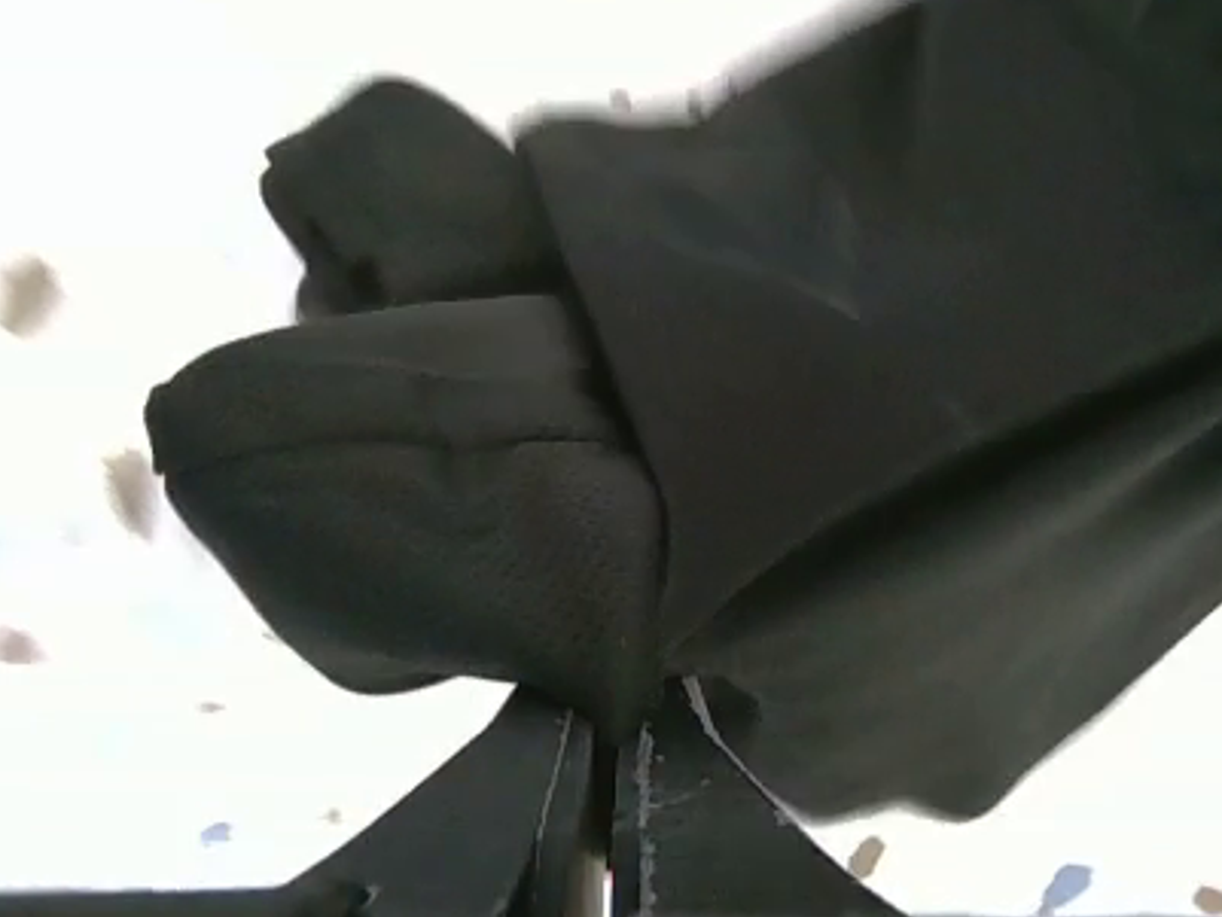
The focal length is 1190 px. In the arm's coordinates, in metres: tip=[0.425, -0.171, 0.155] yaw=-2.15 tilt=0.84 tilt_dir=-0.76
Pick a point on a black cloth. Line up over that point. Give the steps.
Black cloth: at (870, 397)
Spot straight below the gripper: (526, 538)
Offset right in the picture: about 0.047 m
Offset up in the picture: about 0.032 m
Picture right, in the arm's axes = (cos(yaw), sin(yaw)) = (cos(-2.15), sin(-2.15)) = (-0.547, -0.837)
Picture up, in the arm's axes = (-sin(yaw), cos(yaw)) = (0.837, -0.547)
Move = offset right * picture right + offset up * picture up = 0.047 * (-0.547, -0.837) + 0.032 * (0.837, -0.547) = (0.001, -0.057) m
Goal = tip + move = (0.425, -0.171) + (0.001, -0.057) = (0.426, -0.228) m
Length of the move = sqrt(0.001^2 + (-0.057)^2) = 0.057 m
Lined up before moving (within 0.02 m)? 0.057 >= 0.02, so no
